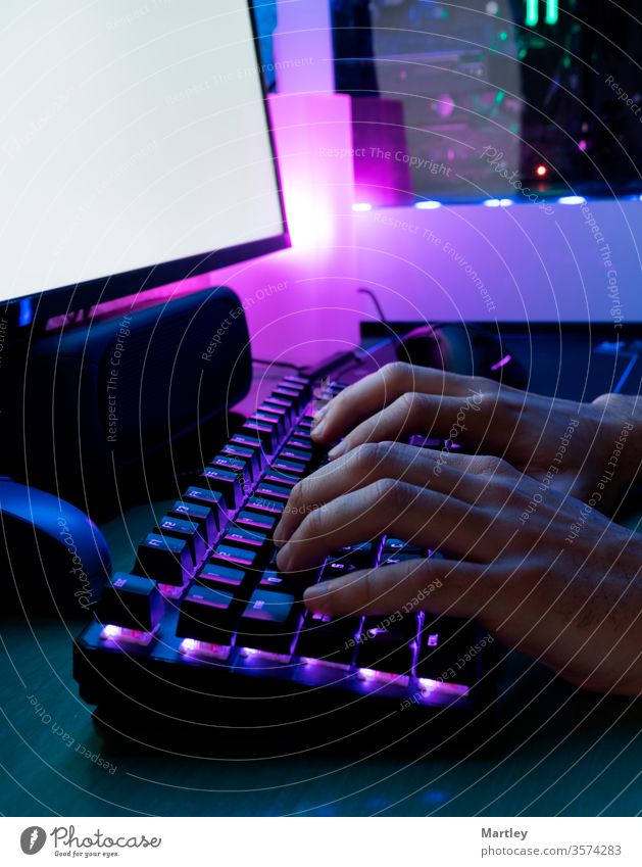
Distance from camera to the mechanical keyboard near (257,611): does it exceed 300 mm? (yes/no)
Yes
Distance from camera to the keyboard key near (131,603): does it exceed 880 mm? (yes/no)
No
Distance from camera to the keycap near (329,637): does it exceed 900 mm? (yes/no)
No
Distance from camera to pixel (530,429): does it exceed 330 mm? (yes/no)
Yes
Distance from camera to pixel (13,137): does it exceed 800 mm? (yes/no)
No
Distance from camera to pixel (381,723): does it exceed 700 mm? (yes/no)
No
